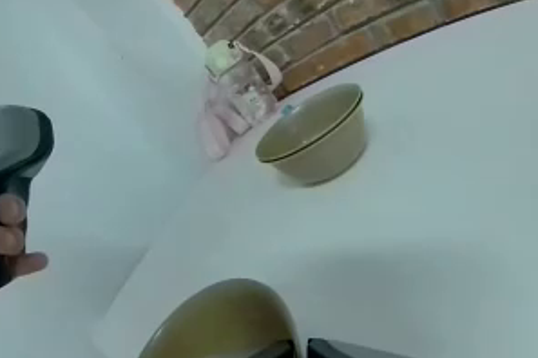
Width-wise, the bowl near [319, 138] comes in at 3.4 inches.
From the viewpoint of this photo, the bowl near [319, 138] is 8.2 inches away.
